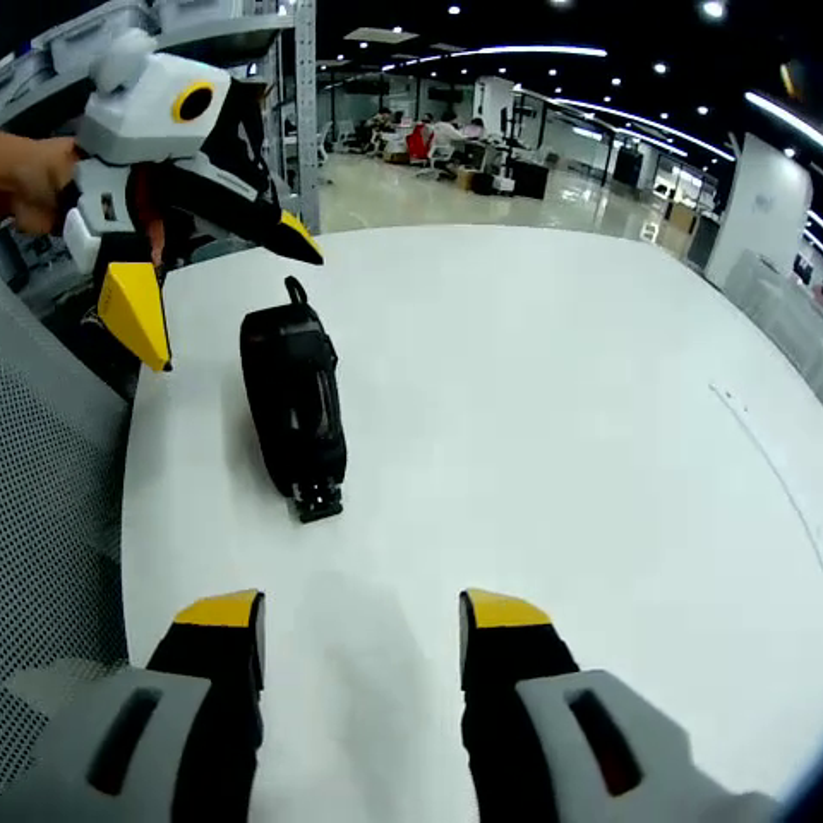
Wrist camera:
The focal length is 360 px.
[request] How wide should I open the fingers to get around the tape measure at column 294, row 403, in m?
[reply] About 0.045m.
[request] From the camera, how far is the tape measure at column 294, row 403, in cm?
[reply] Roughly 17.1cm.
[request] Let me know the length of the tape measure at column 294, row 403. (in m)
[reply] It measures roughly 0.115m.
